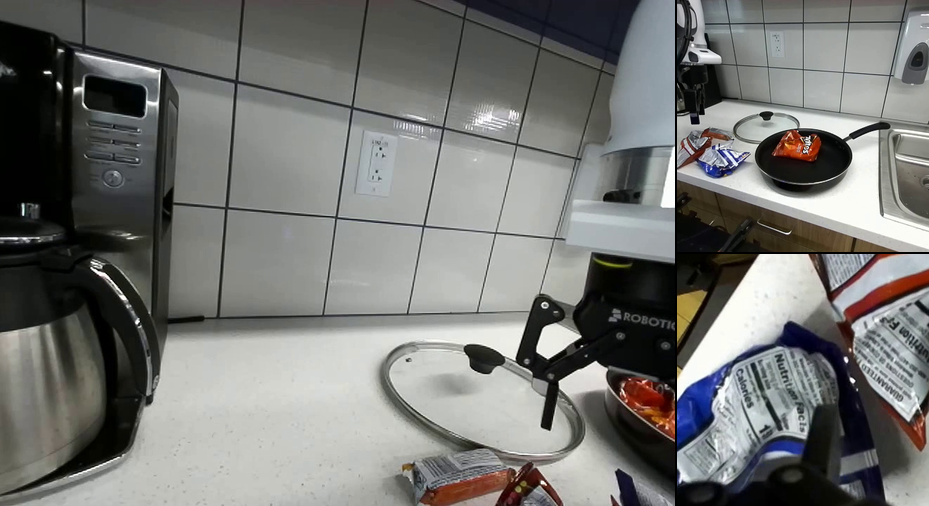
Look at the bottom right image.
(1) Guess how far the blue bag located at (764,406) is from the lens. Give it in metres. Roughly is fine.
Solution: Depth: 0.25 metres.
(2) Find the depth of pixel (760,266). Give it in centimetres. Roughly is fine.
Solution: Pixel (760,266) sits about 28 centimetres away.
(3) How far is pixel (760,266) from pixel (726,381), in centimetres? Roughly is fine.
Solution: About 7 centimetres apart.
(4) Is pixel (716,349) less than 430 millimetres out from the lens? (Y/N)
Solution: Y
